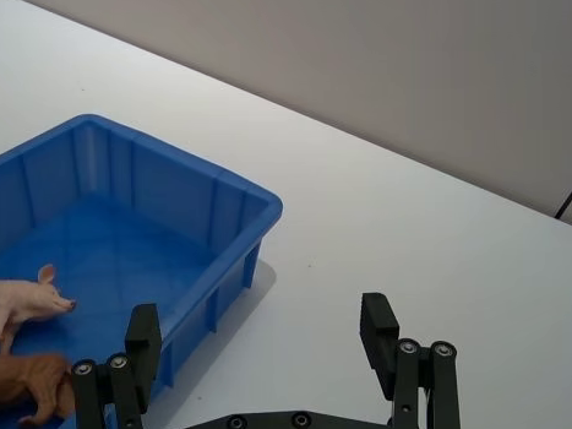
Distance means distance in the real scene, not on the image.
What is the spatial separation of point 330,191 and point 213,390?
0.764ft

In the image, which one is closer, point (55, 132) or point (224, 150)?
point (55, 132)

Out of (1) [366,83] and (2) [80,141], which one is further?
(1) [366,83]

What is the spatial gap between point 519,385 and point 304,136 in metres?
0.31

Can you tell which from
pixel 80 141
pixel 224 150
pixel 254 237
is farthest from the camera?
pixel 224 150

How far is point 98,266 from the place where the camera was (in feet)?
1.10

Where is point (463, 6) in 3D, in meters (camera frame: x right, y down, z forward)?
(0.172, -0.202, 0.467)

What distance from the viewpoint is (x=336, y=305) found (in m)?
0.35

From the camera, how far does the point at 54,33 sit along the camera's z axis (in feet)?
2.08

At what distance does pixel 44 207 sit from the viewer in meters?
0.35

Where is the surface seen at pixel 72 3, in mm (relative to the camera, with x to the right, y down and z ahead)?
(-320, -318, 684)

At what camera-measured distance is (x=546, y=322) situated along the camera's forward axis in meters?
0.38

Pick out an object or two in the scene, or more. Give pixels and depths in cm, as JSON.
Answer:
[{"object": "blue box", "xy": [184, 189], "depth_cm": 34.7}]

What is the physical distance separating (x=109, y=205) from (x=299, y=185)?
0.17 metres

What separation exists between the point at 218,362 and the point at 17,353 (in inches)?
4.65

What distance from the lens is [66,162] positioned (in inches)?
13.91

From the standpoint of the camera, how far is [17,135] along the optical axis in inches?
17.56

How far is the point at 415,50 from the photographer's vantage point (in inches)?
19.90
